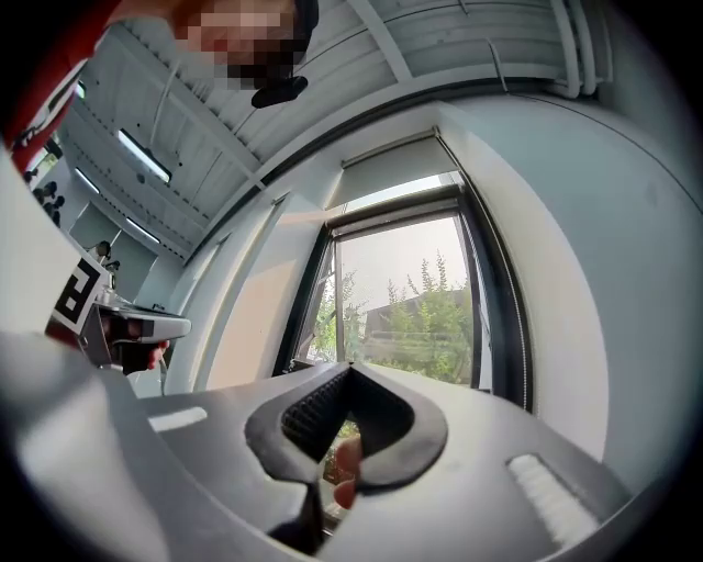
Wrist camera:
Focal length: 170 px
Which sits in front relative to the camera, the surface at x=249, y=157 or the surface at x=359, y=212?
surface at x=359, y=212
How far from the camera would you say the surface at x=422, y=317 is in centimetres? Leave out the unit.
70.6
How far into the scene is the surface at x=212, y=370, counting from the camera in centimetres? Leave out the unit.
36.7
Check whether the distance from the camera to the surface at x=444, y=290 exceeds 30 centimeters. True or false?
true
What's the depth of the surface at x=196, y=314 in this frame in centimetres? Leave out the unit.
96.6
What depth does the camera see the surface at x=344, y=285 at in centimetres? Leave out the unit.
92.1
